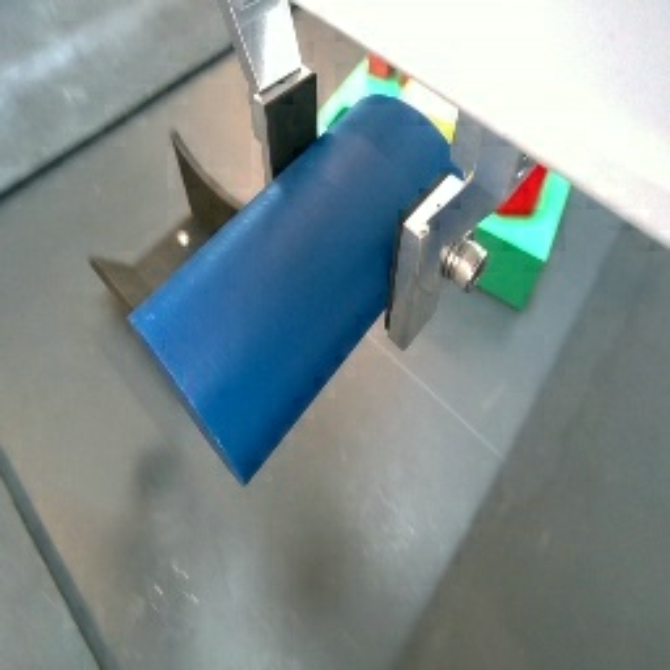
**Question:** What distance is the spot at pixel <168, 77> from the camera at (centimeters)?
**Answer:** 50.8cm

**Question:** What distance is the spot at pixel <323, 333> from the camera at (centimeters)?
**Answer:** 11.1cm

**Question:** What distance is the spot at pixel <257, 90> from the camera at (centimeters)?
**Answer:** 12.6cm

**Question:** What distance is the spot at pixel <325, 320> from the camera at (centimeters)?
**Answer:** 11.1cm

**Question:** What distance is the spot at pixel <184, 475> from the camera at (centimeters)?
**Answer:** 29.5cm

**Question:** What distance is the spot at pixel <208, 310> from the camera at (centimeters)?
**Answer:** 10.5cm

